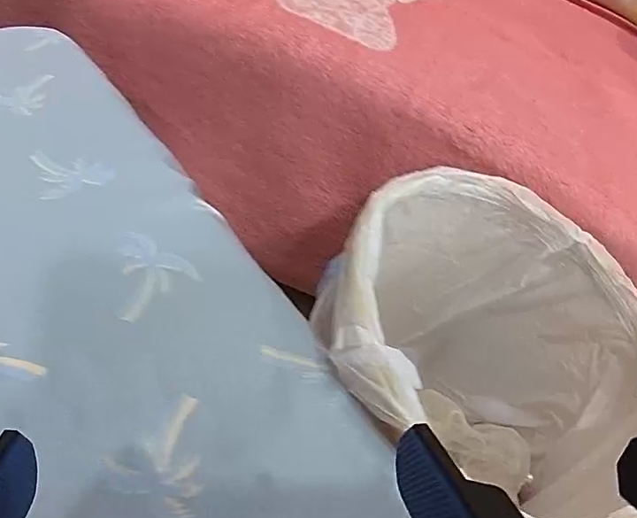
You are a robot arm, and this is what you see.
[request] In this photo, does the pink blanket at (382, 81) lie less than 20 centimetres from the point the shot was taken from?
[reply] No
